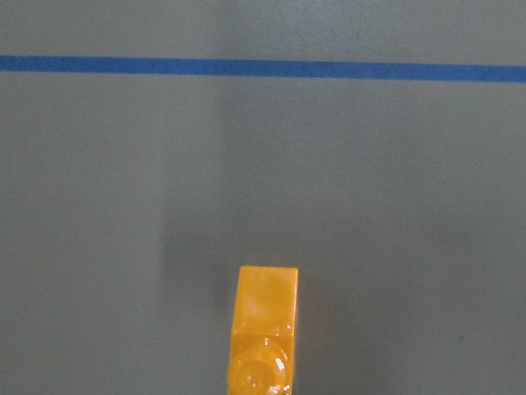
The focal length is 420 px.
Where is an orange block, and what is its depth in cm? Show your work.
Location: (260, 371)
Opposite edges: (231, 335), (294, 339)
Apparent size = √((294 − 231)² + (339 − 335)²) = 63 px
Physical size ≈ 3.0 cm
Depth = focal length × physical size ÷ apparent size = 420 × 3.0 ÷ 63 = 20.0 cm
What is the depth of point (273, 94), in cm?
25.2
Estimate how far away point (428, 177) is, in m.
0.245
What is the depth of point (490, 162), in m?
0.244
